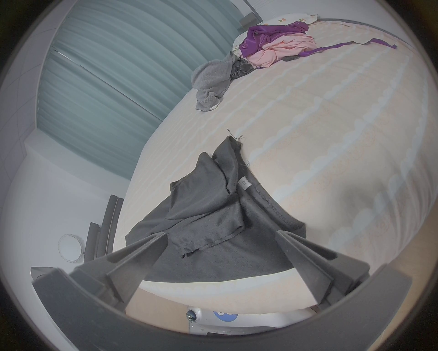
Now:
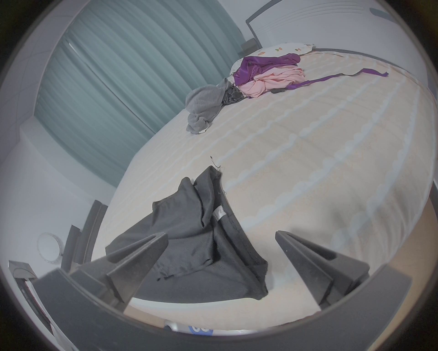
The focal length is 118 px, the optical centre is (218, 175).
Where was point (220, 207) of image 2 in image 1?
[244, 178]
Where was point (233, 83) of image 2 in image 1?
[239, 55]
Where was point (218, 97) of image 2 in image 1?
[226, 71]
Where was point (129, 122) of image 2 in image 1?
[134, 113]
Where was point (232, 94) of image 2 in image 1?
[240, 67]
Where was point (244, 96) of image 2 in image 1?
[254, 67]
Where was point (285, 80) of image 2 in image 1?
[296, 47]
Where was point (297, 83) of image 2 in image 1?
[309, 49]
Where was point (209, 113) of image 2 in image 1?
[219, 88]
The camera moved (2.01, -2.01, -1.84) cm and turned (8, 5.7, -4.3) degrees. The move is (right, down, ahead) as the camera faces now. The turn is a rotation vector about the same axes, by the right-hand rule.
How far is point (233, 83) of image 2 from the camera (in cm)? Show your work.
In image 1: (239, 55)
Lens distortion: too large to triangulate
Depth ≈ 43.0 cm
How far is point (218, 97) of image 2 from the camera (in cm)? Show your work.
In image 1: (226, 71)
Lens distortion: too large to triangulate
Depth ≈ 43.5 cm
